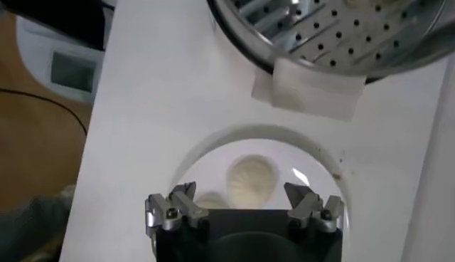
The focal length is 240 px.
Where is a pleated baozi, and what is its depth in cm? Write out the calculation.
Position in the image: (251, 180)
Opposite edges: (226, 181), (276, 181)
Span in the image = 276 - 226 = 50 px
Physical span: about 8.5 cm
Depth = focal length * physical span / span in the image = 240 * 8.5 / 50 = 40.8 cm
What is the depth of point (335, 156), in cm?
41.5
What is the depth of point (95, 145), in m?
0.408
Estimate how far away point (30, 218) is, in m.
1.019
